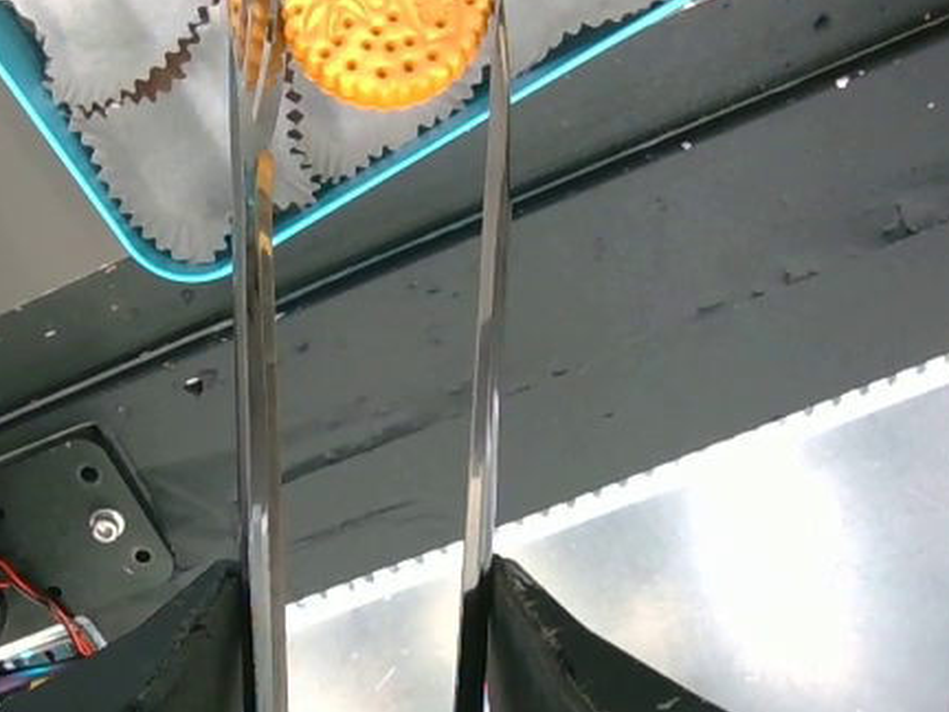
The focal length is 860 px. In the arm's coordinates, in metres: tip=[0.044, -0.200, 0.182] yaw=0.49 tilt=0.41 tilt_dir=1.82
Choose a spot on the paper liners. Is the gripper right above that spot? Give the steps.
Paper liners: at (60, 3)
Spot straight below the gripper: (318, 298)
Error right in the image ≈ -0.069 m
Error up in the image ≈ 0.094 m
Image right, in the arm's axes = (cos(yaw), sin(yaw)) = (cos(0.49), sin(0.49)) = (0.882, 0.471)
Image up, in the arm's axes = (-sin(yaw), cos(yaw)) = (-0.471, 0.882)
Move = error right × image right + error up × image up = -0.069 × (0.882, 0.471) + 0.094 × (-0.471, 0.882) = (-0.105, 0.050) m
Goal = tip + move = (0.044, -0.200) + (-0.105, 0.050) = (-0.061, -0.150) m
Length of the move = √((-0.105)² + 0.050²) = 0.116 m
Lined up (within 0.02 m)? 0.116 ≥ 0.02, so no
